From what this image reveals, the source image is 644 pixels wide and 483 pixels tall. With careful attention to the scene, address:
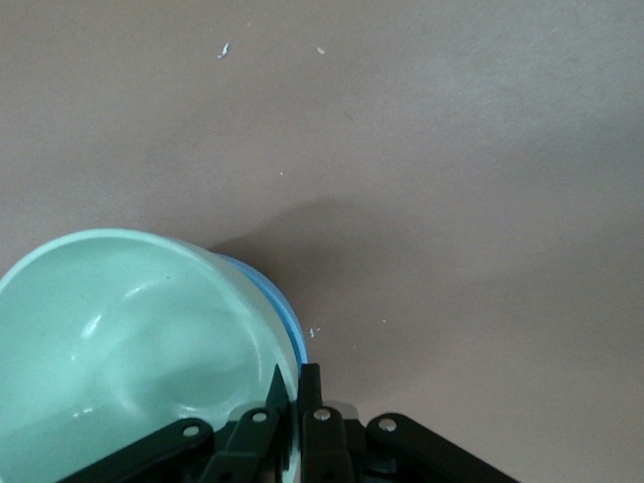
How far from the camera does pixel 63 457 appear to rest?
0.158 metres

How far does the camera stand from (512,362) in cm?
24.2

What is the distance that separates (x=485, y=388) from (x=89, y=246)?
235 millimetres

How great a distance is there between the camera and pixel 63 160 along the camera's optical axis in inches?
9.95

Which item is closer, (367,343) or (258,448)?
(258,448)

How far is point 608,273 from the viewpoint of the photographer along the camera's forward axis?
22.8 centimetres

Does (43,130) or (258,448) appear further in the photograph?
(43,130)

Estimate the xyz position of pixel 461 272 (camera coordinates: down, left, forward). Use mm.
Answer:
(18, -84, 237)

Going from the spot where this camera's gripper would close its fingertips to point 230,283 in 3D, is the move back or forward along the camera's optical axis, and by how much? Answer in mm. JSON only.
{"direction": "back", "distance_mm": 19}

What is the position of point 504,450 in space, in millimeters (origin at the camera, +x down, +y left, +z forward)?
(135, -117, 251)

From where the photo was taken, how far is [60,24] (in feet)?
0.786

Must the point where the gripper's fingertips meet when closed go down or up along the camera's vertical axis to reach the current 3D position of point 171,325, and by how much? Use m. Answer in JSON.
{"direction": "up", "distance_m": 0.021}

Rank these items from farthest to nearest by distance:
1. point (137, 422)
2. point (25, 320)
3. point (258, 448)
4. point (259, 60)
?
point (259, 60) > point (137, 422) > point (25, 320) > point (258, 448)

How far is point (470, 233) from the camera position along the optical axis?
0.766 feet

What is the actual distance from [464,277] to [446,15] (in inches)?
5.95

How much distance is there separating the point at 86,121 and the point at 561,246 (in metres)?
0.305

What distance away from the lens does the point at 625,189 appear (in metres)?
0.220

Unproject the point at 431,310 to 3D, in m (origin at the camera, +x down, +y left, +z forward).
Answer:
(0.042, -0.067, 0.243)

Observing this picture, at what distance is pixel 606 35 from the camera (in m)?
0.210

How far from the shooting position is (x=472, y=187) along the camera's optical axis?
0.229m

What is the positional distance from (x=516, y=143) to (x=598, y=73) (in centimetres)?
5.5

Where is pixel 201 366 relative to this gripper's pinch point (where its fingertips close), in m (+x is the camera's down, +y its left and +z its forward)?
(-0.001, 0.047, 0.020)

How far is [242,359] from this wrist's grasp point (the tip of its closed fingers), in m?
0.034

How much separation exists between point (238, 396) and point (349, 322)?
0.292 ft

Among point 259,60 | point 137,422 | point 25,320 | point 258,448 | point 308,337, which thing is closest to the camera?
point 258,448

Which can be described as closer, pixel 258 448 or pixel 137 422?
pixel 258 448

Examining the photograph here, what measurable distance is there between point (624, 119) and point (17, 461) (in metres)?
0.329
